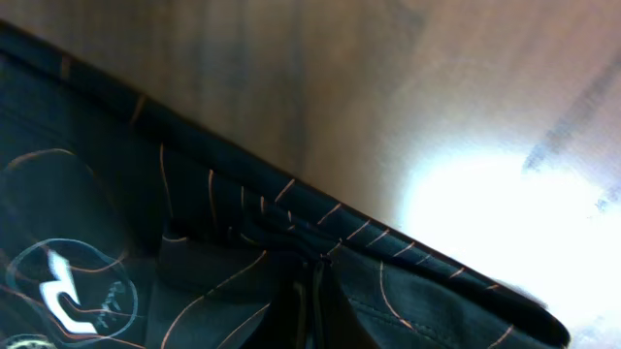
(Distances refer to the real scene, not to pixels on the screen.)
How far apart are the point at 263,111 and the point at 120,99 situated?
0.130ft

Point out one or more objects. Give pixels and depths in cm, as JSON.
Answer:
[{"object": "jersey", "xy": [146, 242], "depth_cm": 9.8}]

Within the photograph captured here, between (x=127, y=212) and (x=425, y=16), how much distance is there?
9.9cm

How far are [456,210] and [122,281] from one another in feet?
0.350

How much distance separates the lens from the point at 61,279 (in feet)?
0.343

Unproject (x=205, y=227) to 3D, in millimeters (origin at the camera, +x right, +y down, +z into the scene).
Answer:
(-31, 16, 94)

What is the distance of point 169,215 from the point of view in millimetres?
94

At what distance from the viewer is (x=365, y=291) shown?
0.314 feet

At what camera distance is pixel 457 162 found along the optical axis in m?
0.084

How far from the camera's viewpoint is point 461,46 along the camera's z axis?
0.076 m

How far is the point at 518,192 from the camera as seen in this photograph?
8.5 centimetres

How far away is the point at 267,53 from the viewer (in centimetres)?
8.2

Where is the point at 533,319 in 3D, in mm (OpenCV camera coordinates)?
(70, 45, 96)

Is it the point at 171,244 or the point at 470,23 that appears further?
the point at 171,244

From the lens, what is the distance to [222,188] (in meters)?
0.091

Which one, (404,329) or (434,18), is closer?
(434,18)

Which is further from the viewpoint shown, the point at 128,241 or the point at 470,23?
the point at 128,241

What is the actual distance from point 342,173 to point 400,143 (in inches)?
0.68
